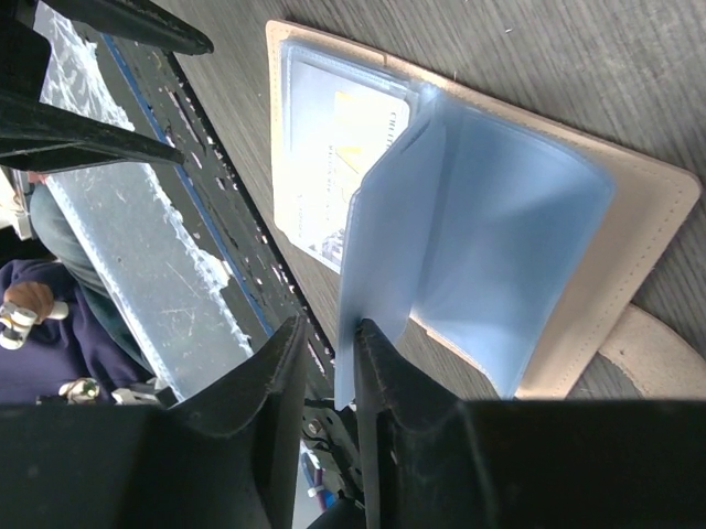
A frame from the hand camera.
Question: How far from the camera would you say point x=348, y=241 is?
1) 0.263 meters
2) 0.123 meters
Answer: 2

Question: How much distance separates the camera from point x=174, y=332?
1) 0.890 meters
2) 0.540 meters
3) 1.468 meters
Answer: 2

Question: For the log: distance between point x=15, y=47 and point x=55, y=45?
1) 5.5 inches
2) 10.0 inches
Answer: 2

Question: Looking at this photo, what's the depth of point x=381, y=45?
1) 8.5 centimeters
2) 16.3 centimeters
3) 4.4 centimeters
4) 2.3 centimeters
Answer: 2

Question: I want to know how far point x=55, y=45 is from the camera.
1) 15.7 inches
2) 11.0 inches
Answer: 1

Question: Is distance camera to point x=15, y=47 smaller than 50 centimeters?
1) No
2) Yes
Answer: 2

